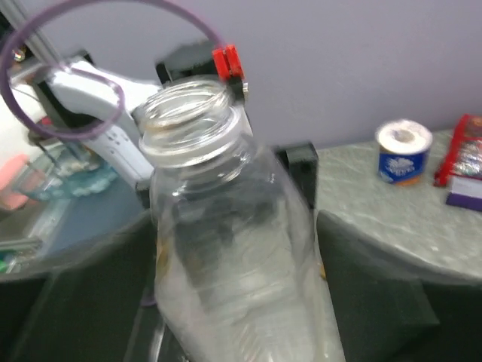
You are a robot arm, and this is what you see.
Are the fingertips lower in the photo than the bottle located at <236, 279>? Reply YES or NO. NO.
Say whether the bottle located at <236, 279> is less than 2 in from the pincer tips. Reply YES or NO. YES.
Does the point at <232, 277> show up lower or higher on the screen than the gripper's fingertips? Lower.
